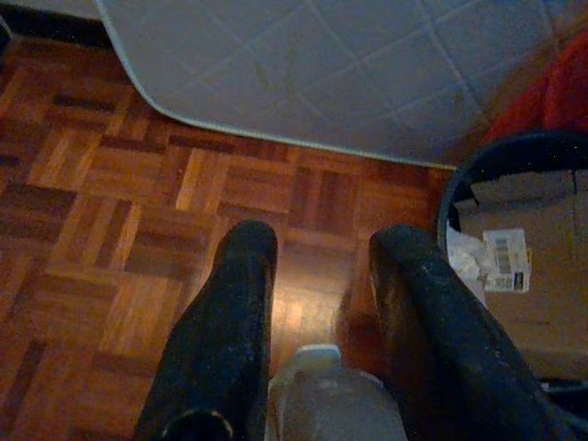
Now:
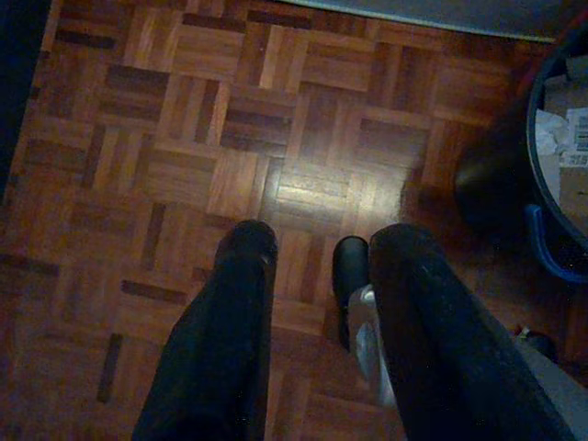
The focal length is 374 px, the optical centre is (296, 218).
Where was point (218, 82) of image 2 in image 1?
[130, 202]
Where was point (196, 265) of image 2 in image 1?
[73, 422]
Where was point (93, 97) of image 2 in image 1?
out of view
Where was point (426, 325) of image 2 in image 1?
on the gripper
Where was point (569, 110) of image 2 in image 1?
[484, 233]
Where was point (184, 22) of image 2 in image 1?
[101, 144]
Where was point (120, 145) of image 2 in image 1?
[2, 270]
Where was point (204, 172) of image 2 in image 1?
[102, 301]
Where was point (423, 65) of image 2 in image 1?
[344, 189]
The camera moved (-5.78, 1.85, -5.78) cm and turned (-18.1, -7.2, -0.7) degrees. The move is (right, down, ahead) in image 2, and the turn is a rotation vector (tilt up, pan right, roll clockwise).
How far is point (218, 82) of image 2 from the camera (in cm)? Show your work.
Match in image 1: (130, 202)
Lens distortion: small
Corrected for the turn = (130, 202) rotated by (18.1, 7.2, 0.7) degrees = (176, 80)
Disparity in x = 176 - 218 = -42 px
Pixels from centre = 176 - 296 = -120 px
Depth = (focal length * move right - pixels from centre * move ahead) / disparity = (374 * (-5.78) - (-120) * (-5.78)) / (-42) = (-2161.72 - 693.6) / (-42) = -2855.32 / (-42) = 68.0 cm
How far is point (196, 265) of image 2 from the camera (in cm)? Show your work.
Match in image 1: (73, 422)
Lens distortion: small
Corrected for the turn = (73, 422) rotated by (18.1, 7.2, 0.7) degrees = (150, 278)
Disparity in x = 150 - 196 = -46 px
Pixels from centre = 150 - 296 = -146 px
Depth = (focal length * move right - pixels from centre * move ahead) / disparity = (374 * (-5.78) - (-146) * (-5.78)) / (-46) = (-2161.72 - 843.88) / (-46) = -3005.6 / (-46) = 65.3 cm
